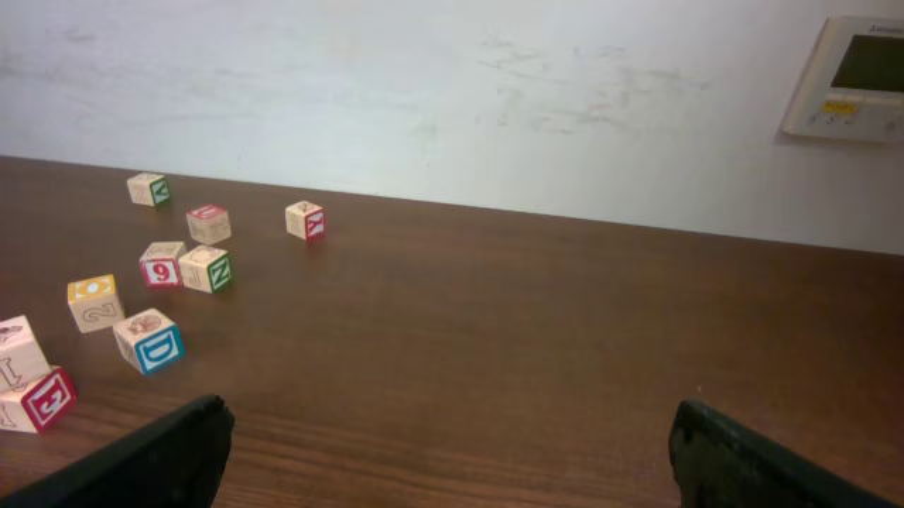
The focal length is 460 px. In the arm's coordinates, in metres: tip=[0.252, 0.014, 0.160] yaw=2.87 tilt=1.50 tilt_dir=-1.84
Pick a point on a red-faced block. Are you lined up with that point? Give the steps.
Red-faced block: pixel (38, 401)
Where the gripper would land if lowered straight down: below the picture
Offset right in the picture ≈ -0.237 m
Offset up in the picture ≈ 0.127 m
Picture right, in the arm's axes = (cos(yaw), sin(yaw)) = (cos(2.87), sin(2.87)) = (-0.963, 0.268)
Picture up, in the arm's axes = (-sin(yaw), cos(yaw)) = (-0.268, -0.963)
Move = offset right × picture right + offset up × picture up = -0.237 × (-0.963, 0.268) + 0.127 × (-0.268, -0.963) = (0.194, -0.186) m
Target = tip + move = (0.252, 0.014) + (0.194, -0.186) = (0.446, -0.172) m
Length of the move = √(0.194² + (-0.186)²) = 0.269 m
Lined up (within 0.02 m)? 0.269 ≥ 0.02, so no
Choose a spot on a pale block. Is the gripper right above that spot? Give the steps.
Pale block: pixel (95, 304)
Where the gripper would land if lowered straight down: below the picture
Offset right in the picture ≈ -0.267 m
Offset up in the picture ≈ 0.220 m
Picture right, in the arm's axes = (cos(yaw), sin(yaw)) = (cos(2.87), sin(2.87)) = (-0.963, 0.268)
Picture up, in the arm's axes = (-sin(yaw), cos(yaw)) = (-0.268, -0.963)
Move = offset right × picture right + offset up × picture up = -0.267 × (-0.963, 0.268) + 0.220 × (-0.268, -0.963) = (0.198, -0.283) m
Target = tip + move = (0.252, 0.014) + (0.198, -0.283) = (0.450, -0.269) m
Length of the move = √(0.198² + (-0.283)²) = 0.345 m
Lined up (within 0.02 m)? 0.345 ≥ 0.02, so no
